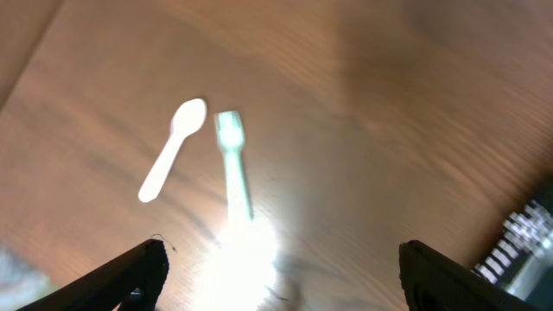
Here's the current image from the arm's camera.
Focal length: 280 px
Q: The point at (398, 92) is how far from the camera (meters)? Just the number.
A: 0.367
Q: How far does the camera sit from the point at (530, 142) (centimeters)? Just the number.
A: 34.9
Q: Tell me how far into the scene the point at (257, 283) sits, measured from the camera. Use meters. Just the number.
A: 0.388
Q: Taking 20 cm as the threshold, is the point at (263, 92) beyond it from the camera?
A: yes
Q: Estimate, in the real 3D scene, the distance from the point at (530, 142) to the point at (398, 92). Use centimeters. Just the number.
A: 17.4
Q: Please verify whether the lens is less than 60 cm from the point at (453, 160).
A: yes
